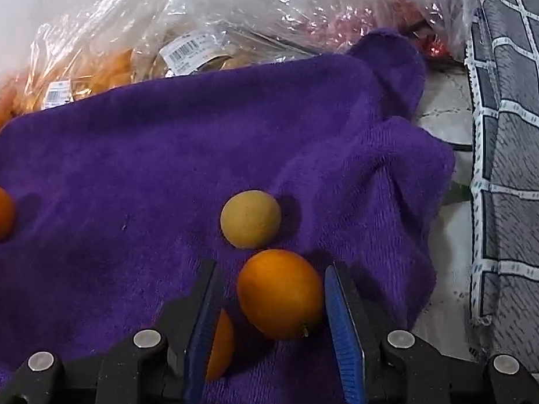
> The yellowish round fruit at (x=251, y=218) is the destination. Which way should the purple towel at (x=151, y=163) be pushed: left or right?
right
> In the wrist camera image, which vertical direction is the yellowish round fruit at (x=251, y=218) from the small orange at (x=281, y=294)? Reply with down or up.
up
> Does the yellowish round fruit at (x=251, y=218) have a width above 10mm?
yes
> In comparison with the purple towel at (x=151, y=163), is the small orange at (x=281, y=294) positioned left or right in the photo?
right
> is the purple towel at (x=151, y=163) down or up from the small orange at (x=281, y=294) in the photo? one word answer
up
